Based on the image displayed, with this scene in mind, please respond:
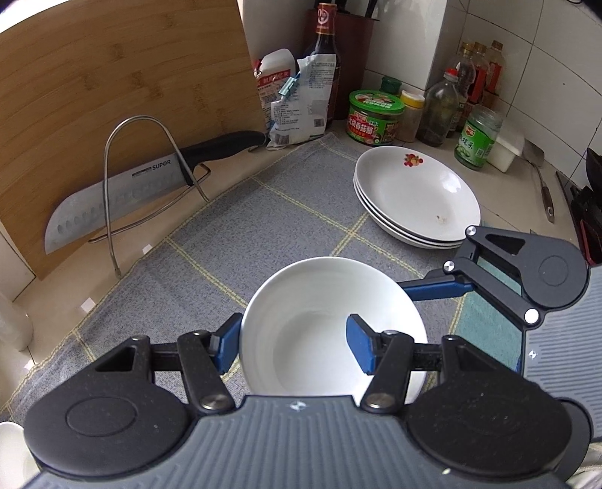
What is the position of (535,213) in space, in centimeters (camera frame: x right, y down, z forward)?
(49.1, -8.2, 42.0)

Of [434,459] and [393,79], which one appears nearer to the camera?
[434,459]

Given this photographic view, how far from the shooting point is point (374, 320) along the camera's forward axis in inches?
6.90

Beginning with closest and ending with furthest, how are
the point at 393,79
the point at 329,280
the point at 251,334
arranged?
the point at 251,334
the point at 329,280
the point at 393,79

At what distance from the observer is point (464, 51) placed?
40.2cm

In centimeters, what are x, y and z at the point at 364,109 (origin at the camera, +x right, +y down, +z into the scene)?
(11.4, -24.6, 42.7)

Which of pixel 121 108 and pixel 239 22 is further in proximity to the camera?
pixel 239 22

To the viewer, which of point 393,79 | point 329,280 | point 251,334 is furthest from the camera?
point 393,79

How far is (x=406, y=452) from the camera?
0.041 metres

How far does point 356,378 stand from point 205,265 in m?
0.196

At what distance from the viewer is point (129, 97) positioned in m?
0.215

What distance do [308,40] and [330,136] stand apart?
196mm

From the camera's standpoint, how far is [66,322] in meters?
0.225

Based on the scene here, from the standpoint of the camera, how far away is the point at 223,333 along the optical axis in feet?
0.384

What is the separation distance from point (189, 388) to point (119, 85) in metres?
0.286

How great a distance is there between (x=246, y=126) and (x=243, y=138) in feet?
0.122

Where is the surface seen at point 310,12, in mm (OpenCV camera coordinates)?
(24, -448, 379)

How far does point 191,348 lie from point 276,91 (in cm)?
43.6

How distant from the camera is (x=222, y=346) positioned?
109mm

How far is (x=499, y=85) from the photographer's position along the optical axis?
55.6 centimetres

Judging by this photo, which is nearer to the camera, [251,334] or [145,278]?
[251,334]

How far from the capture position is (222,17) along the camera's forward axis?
252mm

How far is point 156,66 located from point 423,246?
358mm
